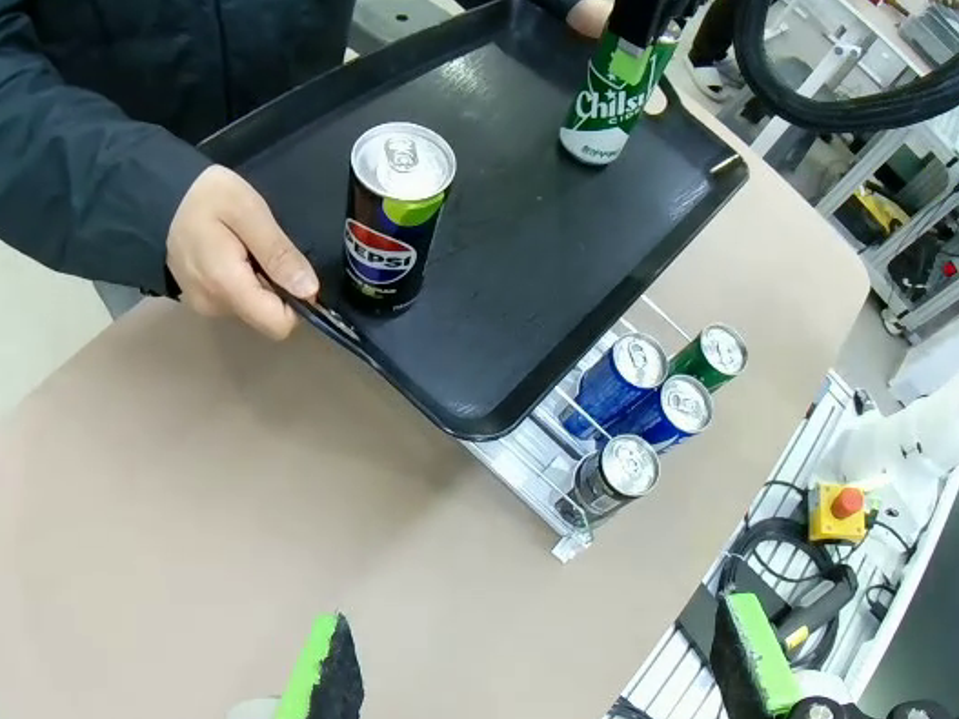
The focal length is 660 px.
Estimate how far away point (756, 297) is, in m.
0.799
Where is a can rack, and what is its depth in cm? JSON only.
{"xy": [535, 457], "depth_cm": 63.1}
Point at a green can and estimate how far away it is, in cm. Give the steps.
Location: (714, 357)
Endpoints: (691, 340), (729, 380)
Apparent size = √((729 - 691)² + (380 - 340)²) = 55 px
Real size ≈ 4.9 cm
Distance = focal length · real size / apparent size = 660 · 4.9 / 55 = 58.8 cm
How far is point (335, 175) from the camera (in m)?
0.452
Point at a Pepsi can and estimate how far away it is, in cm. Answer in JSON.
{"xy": [403, 164], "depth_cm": 32.5}
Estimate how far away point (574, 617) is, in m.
0.598
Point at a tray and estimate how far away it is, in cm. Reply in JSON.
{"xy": [548, 243], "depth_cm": 47.5}
